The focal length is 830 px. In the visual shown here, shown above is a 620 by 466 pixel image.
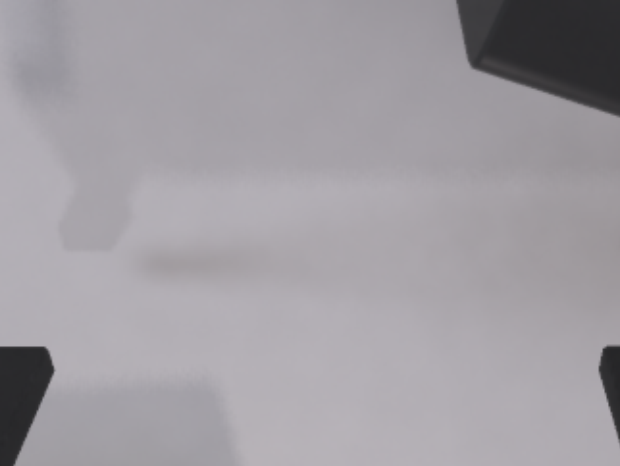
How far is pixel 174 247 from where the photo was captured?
177mm

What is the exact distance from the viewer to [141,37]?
148mm

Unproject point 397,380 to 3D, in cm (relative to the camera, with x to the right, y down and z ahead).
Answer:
(2.1, 3.5, 19.9)

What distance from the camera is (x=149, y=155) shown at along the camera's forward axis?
0.163m

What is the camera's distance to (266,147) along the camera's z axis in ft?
0.526

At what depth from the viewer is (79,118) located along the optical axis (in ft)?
0.523

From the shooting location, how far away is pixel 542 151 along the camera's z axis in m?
0.156

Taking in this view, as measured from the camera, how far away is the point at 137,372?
20.2 centimetres

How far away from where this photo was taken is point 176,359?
0.651 ft

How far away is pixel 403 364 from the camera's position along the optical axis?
195mm
